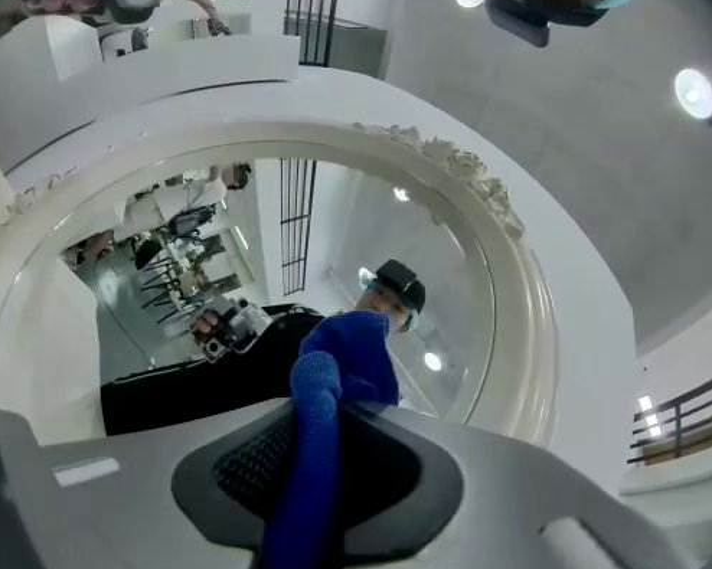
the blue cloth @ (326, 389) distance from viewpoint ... 4 in.
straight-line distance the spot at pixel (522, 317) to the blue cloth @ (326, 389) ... 6 in.
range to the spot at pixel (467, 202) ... 10 in.
